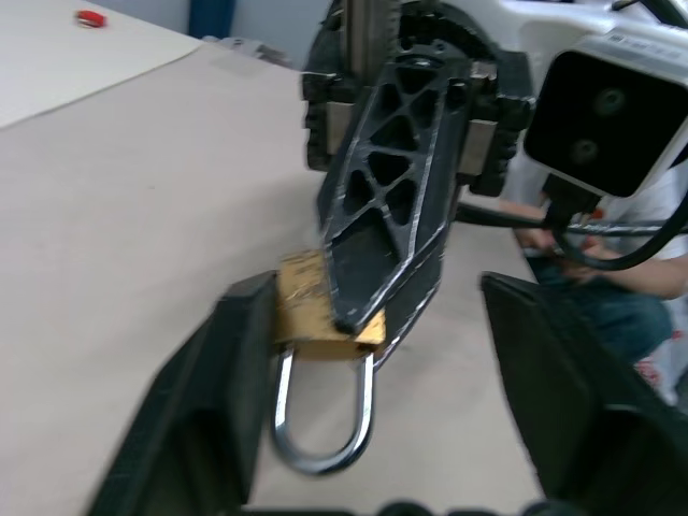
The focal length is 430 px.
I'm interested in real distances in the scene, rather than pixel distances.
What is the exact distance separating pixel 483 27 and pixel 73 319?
0.621ft

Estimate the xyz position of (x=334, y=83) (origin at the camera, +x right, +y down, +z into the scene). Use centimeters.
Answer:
(-0.2, -4.8, 11.2)

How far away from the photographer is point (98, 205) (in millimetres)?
239

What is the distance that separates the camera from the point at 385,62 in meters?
0.108

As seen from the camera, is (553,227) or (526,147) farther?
(553,227)

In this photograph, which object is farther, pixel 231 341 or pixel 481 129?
pixel 481 129

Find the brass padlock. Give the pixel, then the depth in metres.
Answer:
(323, 312), 0.085 metres

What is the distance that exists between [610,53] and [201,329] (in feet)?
0.420

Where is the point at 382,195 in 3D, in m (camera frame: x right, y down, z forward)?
(0.008, -0.014, 0.086)

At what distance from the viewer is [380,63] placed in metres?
0.109

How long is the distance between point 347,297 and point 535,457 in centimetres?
4.6

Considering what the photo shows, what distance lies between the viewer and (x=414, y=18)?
12.1 centimetres

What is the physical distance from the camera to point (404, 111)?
9.7 cm

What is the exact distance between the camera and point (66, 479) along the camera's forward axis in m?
0.130

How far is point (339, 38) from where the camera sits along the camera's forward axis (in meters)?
0.121

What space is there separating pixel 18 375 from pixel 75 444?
3.7 cm

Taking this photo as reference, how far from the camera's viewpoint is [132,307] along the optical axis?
190mm

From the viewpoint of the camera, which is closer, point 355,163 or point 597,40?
point 355,163
